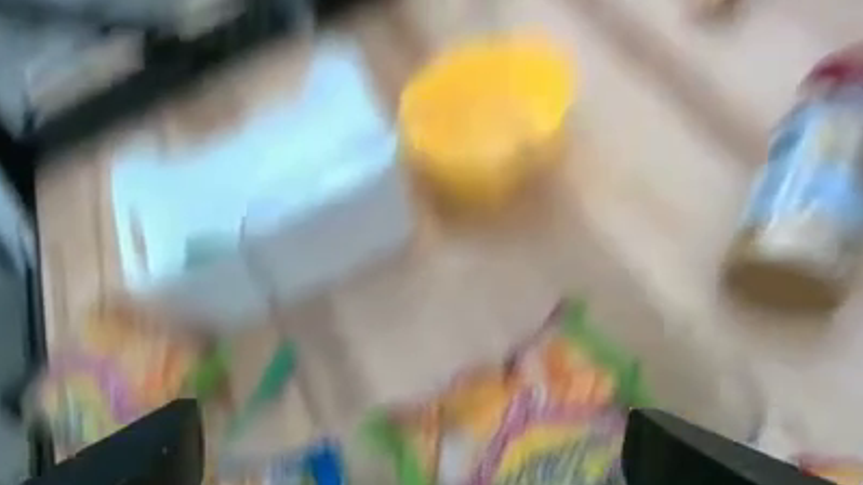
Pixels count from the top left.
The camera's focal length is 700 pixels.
Input: How far to the side of the end effector does the can located at (816, 195) lie? I need it in cm. Use signs: + is right.
Output: +22.1
Input: What is the remaining forward travel for the fingers to reach the can located at (816, 195)? I need it in cm.
Output: 25.2
